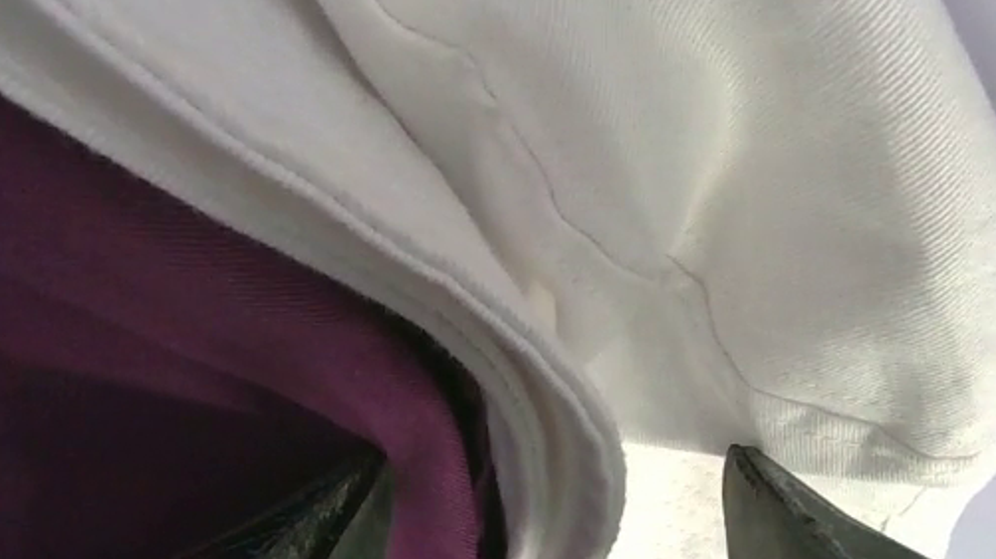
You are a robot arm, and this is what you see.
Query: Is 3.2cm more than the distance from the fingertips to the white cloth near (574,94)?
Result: no
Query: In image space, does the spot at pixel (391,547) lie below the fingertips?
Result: yes
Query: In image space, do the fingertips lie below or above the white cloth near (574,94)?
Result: below
